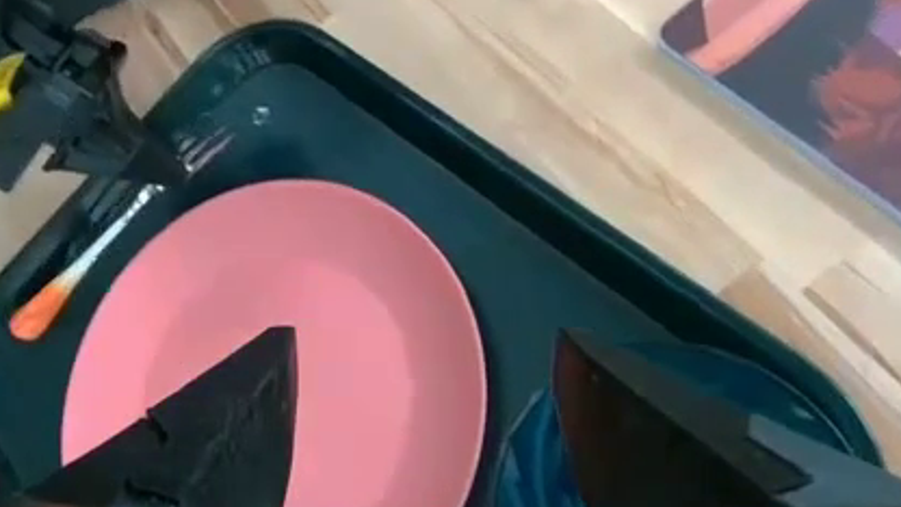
gripper line to the cup at (x=540, y=490), vertical (wrist cam): 0.172 meters down.
the cup at (x=540, y=490) along-axis offset from the gripper tips: 0.170 meters.
the orange handle at (x=50, y=297) sideways correction: 0.217 meters left.
the cup at (x=540, y=490) lateral displacement from the jaws: 0.071 meters right.
